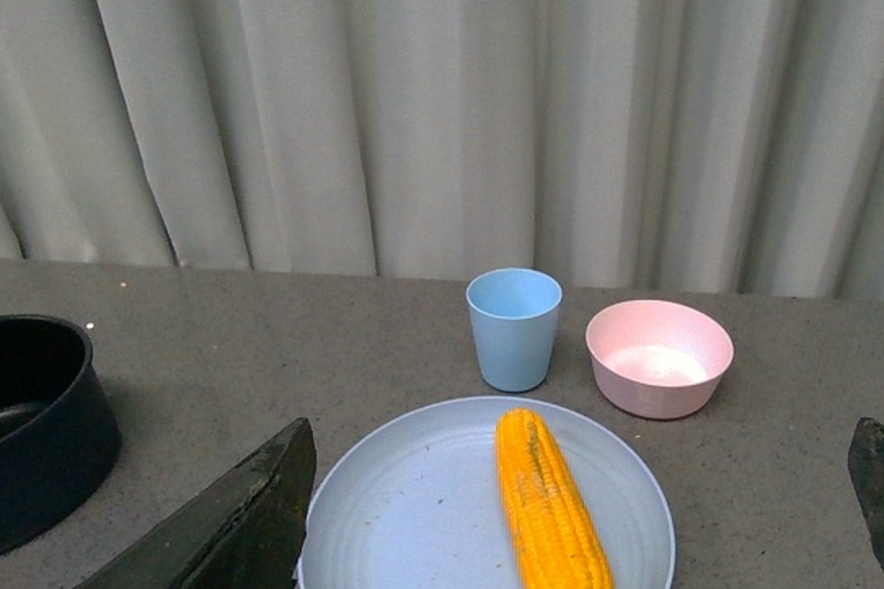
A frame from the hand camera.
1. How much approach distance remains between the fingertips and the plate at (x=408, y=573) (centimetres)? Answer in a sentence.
The along-axis distance from the fingertips to the plate at (x=408, y=573) works out to 18 cm.
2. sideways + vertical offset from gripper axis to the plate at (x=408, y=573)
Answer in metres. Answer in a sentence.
The in-plane displacement from the gripper axis to the plate at (x=408, y=573) amounts to 0.07 m left and 0.28 m down.
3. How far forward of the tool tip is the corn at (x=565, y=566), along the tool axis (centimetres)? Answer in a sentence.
In the pointing direction, the distance still to close between the jaws and the corn at (x=565, y=566) is 15 cm.
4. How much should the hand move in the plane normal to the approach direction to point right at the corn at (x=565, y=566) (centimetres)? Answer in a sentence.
Aligning the claw with the corn at (x=565, y=566) in the gripper frame takes 2 cm right and 23 cm down.
